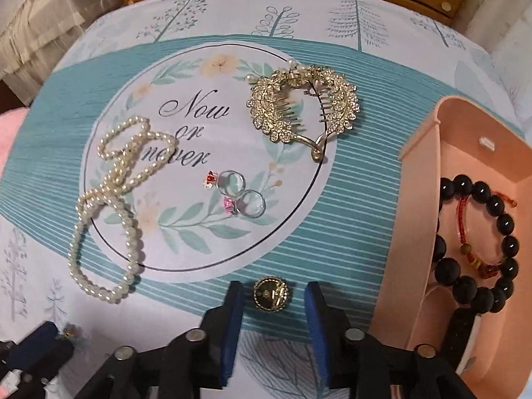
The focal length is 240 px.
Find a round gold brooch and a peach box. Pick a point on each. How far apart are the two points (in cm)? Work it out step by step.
Round gold brooch: at (271, 295), depth: about 12.9 cm
Peach box: at (416, 204), depth: about 10.7 cm
Offset in the image plane: about 8.8 cm
Depth offset = 12.9 - 10.7 = 2.2 cm
Distance = sqrt(offset in the image plane^2 + depth offset^2) = sqrt(8.8^2 + 2.2^2) = 9.1 cm
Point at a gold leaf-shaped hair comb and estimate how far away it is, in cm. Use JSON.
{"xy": [301, 106], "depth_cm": 14.9}
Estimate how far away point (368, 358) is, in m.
0.07
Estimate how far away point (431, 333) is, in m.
0.12
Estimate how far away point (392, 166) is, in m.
0.14
